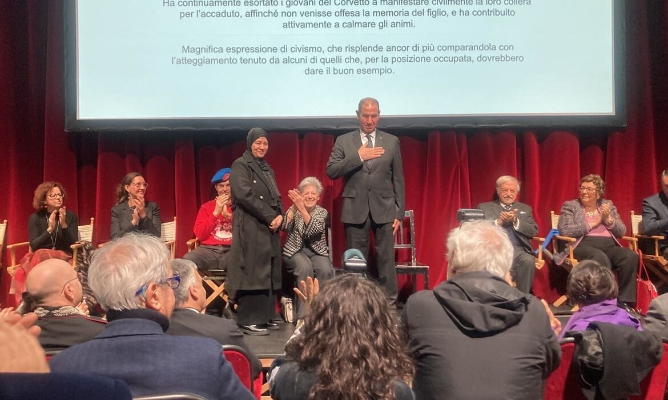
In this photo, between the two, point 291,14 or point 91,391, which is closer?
point 91,391

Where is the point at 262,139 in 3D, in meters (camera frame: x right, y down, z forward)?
(-0.44, -0.37, 3.90)

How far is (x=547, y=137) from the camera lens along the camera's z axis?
479 centimetres

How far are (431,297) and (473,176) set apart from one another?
130 inches

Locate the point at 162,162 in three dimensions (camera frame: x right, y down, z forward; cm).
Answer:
(-128, -28, 474)

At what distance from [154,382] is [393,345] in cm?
49

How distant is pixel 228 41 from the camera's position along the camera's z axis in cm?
443

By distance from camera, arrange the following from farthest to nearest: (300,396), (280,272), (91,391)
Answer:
(280,272) → (300,396) → (91,391)

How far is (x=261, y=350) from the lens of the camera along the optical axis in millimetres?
3393

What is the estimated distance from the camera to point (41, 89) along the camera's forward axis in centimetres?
473

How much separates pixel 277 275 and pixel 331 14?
186cm

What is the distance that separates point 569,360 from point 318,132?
3.15 metres

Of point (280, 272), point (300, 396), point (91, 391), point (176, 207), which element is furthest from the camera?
point (176, 207)

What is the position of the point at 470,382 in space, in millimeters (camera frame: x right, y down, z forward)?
(330, 443, 1542)

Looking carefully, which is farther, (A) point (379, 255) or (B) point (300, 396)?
(A) point (379, 255)

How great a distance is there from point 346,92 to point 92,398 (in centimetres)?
398

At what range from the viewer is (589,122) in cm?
453

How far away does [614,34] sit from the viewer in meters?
4.48

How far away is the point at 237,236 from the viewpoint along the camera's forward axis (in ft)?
12.5

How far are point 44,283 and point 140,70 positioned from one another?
2.68m

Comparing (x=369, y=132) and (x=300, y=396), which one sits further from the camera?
(x=369, y=132)

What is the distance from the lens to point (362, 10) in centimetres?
443

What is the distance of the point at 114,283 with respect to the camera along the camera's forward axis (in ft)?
4.97
